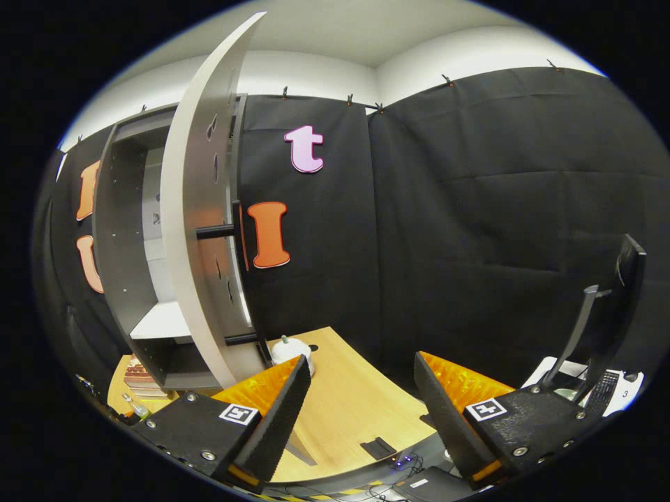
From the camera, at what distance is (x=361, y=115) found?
114.1 cm

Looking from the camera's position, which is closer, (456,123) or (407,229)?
(456,123)

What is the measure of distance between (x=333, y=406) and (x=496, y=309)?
670mm

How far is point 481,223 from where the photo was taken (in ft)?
2.185

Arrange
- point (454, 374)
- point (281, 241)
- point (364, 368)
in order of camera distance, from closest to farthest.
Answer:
point (454, 374), point (364, 368), point (281, 241)

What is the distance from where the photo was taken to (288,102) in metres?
0.952

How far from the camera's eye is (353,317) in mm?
1182

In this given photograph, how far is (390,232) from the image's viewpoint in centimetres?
112.7

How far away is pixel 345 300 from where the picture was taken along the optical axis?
3.797 ft

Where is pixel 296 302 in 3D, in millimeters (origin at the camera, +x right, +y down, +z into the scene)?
(-193, 282, 1054)

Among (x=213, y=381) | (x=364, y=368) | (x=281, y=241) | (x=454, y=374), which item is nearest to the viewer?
(x=454, y=374)

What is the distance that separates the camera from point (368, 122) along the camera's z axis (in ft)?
3.837

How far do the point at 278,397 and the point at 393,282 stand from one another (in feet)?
3.604

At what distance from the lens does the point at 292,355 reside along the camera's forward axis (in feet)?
2.175

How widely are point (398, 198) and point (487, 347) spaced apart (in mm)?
881

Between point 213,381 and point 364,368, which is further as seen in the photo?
point 364,368

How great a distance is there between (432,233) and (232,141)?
83.4cm

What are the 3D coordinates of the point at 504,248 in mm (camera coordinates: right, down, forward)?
(565, -13, 589)

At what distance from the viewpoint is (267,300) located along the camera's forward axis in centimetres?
99.9

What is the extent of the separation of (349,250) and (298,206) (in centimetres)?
36.5

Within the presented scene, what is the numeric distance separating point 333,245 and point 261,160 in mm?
599

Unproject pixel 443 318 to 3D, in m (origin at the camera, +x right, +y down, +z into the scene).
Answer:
(0.464, 0.335, 0.840)

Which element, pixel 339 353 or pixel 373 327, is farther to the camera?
pixel 373 327
